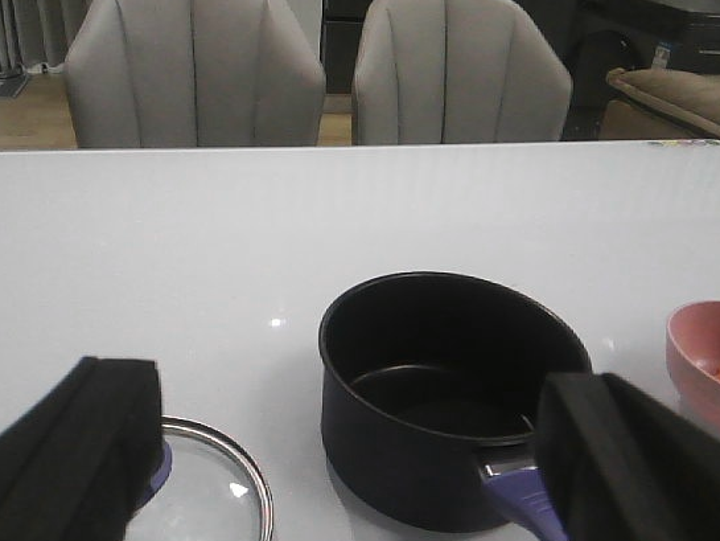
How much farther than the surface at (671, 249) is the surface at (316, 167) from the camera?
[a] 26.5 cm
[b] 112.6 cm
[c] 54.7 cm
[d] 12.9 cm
d
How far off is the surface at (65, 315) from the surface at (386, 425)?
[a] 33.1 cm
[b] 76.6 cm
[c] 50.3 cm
a
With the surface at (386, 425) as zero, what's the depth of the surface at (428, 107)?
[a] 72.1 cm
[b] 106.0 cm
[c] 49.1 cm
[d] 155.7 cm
b
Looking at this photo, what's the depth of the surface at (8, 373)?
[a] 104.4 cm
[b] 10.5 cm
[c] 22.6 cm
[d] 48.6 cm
d
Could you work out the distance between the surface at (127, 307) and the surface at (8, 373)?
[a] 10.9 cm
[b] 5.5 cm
a
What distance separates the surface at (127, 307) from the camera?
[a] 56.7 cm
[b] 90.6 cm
a
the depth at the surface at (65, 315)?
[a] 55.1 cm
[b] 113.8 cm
a
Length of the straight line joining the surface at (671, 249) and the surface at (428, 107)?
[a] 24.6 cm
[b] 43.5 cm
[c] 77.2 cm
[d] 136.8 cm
c
